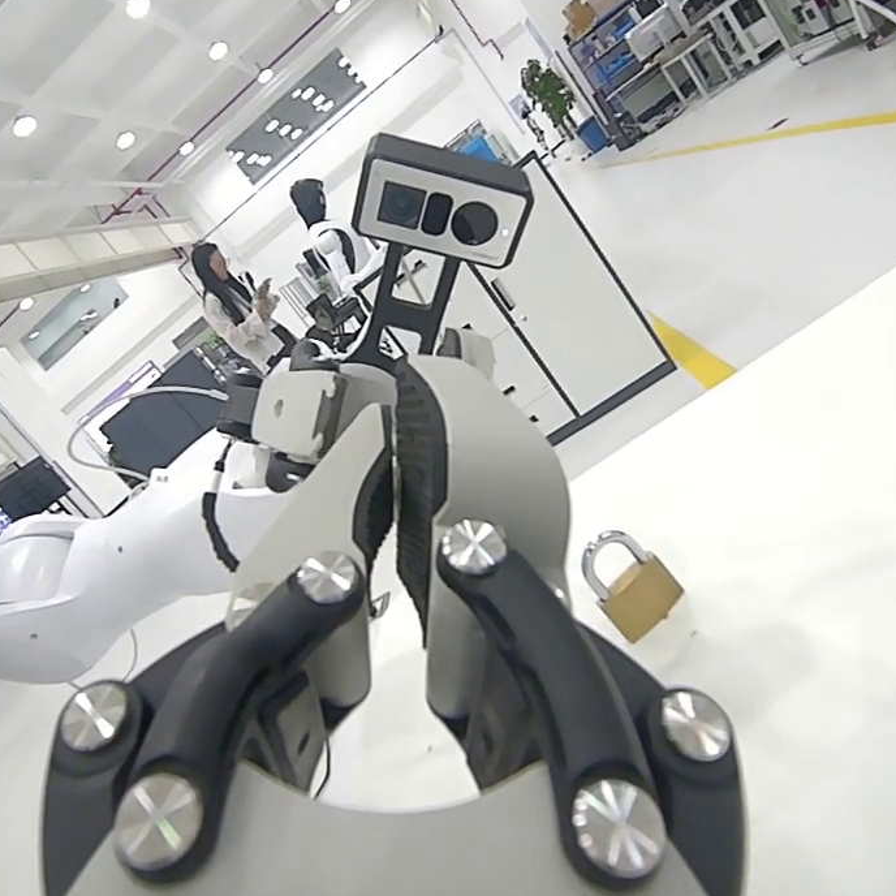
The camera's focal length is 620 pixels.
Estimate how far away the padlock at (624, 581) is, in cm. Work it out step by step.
Real span ≈ 4.2 cm
Endpoints: (599, 603), (655, 556)
Span in pixels = sqrt((655 - 599)^2 + (603 - 556)^2) = 73 px
Distance = focal length * real span / span in pixels = 620 * 4.2 / 73 = 35.7 cm
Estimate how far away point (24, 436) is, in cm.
493.6
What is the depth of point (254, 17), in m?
5.224
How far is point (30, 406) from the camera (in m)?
5.014
